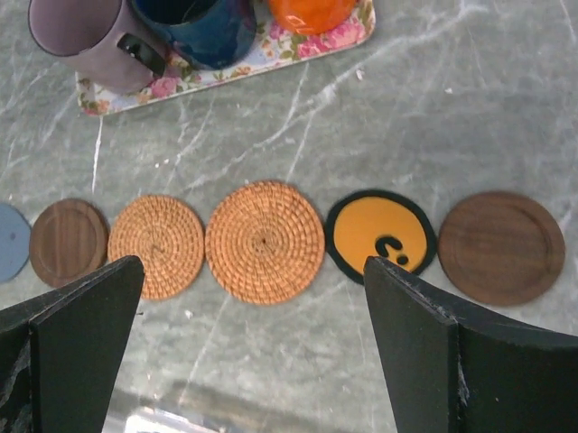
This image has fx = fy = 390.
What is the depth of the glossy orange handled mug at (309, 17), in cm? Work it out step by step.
Physical size ≈ 6.3 cm
Endpoints: (275, 17), (347, 17)
Size in the image = 347 − 275 = 72 px
Depth = focal length × physical size ÷ size in the image = 390 × 6.3 ÷ 72 = 34.1 cm
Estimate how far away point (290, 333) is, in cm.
33.5
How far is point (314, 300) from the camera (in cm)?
33.4
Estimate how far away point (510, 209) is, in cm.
30.5
